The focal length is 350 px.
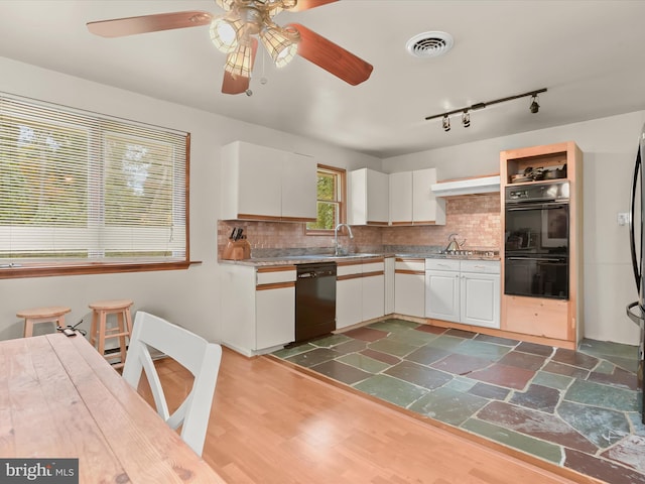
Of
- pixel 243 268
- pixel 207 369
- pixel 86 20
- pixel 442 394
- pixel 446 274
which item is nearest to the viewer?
pixel 207 369

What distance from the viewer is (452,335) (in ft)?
13.5

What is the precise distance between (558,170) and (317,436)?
360cm

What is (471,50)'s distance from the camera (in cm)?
243

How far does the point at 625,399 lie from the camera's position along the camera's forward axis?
8.00ft

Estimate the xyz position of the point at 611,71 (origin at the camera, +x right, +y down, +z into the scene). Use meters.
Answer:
(2.27, -1.34, 2.75)

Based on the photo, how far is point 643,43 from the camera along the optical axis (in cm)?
235

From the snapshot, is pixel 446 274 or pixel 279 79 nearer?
pixel 279 79

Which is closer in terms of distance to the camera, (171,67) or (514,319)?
(171,67)

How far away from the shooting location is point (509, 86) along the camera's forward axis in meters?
3.00

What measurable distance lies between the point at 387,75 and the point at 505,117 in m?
1.76

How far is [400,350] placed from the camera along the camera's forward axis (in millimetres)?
3547

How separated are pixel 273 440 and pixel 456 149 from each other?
440 centimetres

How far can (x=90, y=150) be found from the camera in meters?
2.93

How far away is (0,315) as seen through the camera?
2527 millimetres

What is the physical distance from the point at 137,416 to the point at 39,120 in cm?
298

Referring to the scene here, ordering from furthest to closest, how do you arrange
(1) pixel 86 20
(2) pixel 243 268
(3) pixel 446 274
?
(3) pixel 446 274
(2) pixel 243 268
(1) pixel 86 20

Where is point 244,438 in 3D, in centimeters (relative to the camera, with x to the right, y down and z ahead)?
(-44, 111, 198)

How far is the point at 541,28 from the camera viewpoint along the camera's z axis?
2178 mm

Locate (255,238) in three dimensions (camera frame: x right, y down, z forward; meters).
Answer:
(-0.78, -0.04, 4.04)

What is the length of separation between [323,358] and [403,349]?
87 centimetres

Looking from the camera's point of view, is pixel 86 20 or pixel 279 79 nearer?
pixel 86 20

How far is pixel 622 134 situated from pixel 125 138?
4995 mm
